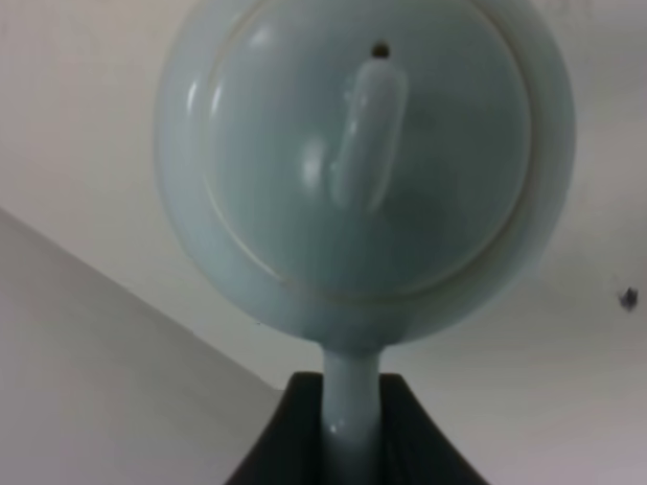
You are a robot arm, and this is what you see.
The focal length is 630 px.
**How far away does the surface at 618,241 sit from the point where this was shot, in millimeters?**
around 239 mm

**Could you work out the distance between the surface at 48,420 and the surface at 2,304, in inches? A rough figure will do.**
around 4 in

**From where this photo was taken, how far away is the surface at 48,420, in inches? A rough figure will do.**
around 16 in

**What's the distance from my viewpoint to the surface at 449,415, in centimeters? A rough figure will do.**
around 35 cm

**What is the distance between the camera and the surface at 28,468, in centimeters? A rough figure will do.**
around 40 cm

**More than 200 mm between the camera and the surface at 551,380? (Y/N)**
Y

